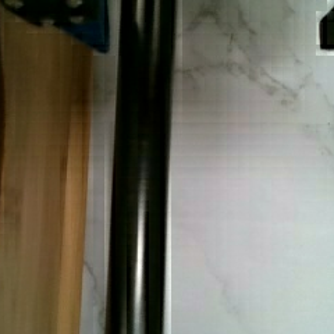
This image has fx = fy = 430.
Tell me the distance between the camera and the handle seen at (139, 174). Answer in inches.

6 inches

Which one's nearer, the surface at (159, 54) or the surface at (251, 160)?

the surface at (159, 54)

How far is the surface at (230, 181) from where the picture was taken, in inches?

9 inches

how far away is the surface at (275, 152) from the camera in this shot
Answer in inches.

9 inches

